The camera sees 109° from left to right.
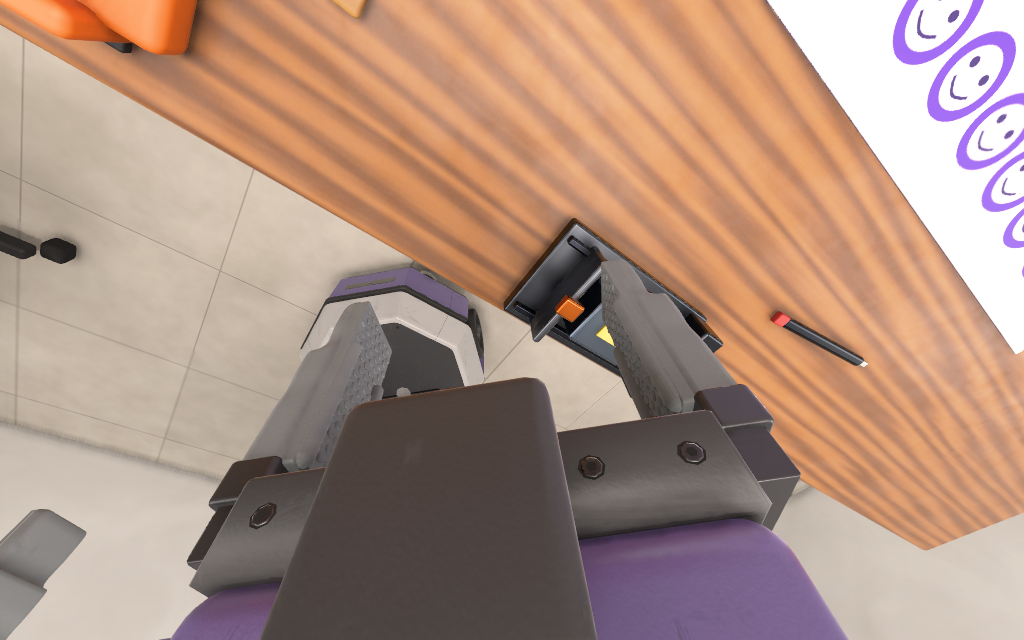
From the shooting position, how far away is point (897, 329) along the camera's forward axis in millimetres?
390

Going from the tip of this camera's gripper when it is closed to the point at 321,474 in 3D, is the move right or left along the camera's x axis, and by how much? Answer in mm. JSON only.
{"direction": "left", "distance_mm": 29}

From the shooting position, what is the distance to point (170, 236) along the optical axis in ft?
3.351

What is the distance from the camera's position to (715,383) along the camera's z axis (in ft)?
0.291

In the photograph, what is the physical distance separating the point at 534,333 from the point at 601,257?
0.269 ft

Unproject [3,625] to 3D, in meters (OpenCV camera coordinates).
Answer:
(-0.240, 0.144, 0.174)

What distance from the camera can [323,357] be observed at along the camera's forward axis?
0.122 m

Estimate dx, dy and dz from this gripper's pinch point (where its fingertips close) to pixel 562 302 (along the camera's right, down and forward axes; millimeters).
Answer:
(48, -9, 123)

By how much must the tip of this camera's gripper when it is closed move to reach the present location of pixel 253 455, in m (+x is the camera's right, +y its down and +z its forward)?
(-0.056, 0.039, -0.065)

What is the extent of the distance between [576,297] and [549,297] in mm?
37

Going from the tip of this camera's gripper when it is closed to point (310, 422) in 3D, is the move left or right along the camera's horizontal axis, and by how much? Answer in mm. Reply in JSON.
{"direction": "left", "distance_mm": 45}

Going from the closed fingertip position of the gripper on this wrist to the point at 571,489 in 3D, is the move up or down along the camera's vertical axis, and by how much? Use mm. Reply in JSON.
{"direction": "down", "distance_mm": 34}

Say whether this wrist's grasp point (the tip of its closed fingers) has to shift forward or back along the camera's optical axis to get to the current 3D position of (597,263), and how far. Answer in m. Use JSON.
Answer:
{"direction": "forward", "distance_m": 0.119}

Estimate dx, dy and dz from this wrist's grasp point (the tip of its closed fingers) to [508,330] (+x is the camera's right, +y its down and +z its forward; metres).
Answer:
(-0.003, 0.041, 1.119)

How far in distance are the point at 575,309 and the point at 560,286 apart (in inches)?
1.39

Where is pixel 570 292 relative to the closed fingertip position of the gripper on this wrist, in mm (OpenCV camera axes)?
(55, -17, 133)

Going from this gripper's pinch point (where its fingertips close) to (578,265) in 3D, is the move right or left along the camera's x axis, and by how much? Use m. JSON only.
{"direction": "right", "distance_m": 0.064}

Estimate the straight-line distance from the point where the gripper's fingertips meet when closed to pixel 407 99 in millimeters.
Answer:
178

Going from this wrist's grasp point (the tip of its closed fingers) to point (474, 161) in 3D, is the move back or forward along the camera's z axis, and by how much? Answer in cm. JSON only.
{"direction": "forward", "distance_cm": 11.2}

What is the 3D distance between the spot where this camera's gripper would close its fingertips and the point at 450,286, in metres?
1.029
